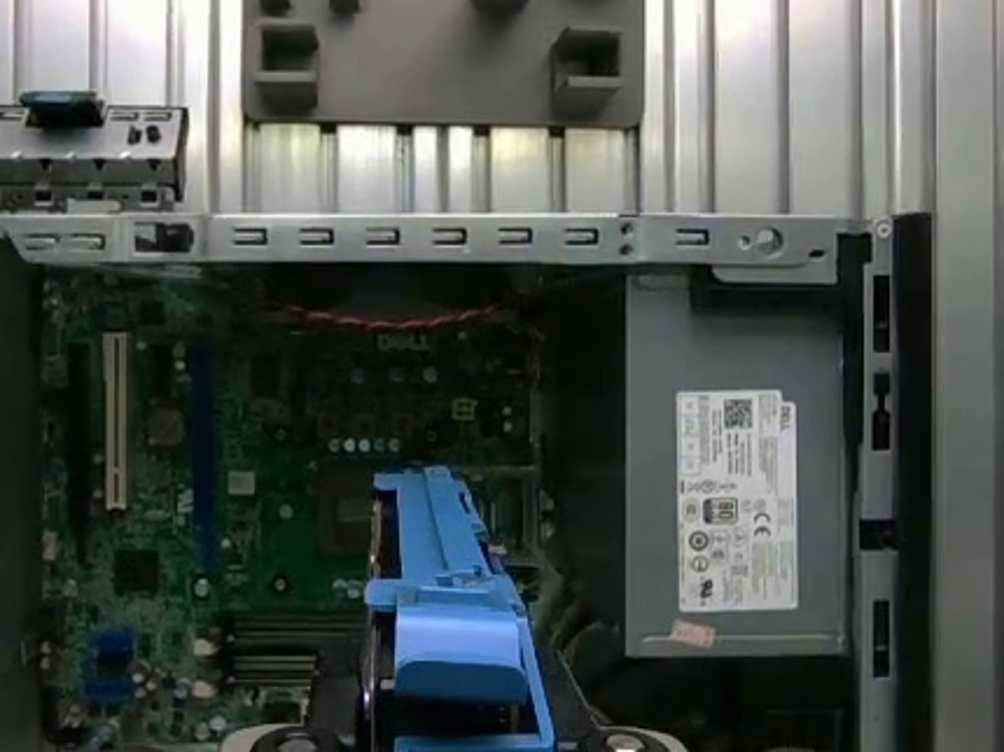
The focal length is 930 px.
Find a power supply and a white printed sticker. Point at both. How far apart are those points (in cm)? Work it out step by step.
Power supply: pixel (736, 337), depth ≈ 32.4 cm
White printed sticker: pixel (736, 503), depth ≈ 32.4 cm
Offset in the image plane ≈ 5.8 cm
Depth offset = 32.4 − 32.4 = 0.0 cm
Distance = √(offset in the image plane² + depth offset²) = √(5.8² + 0.0²) = 5.8 cm
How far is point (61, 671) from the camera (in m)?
0.46
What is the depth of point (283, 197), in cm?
48.0
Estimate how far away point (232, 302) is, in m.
0.46
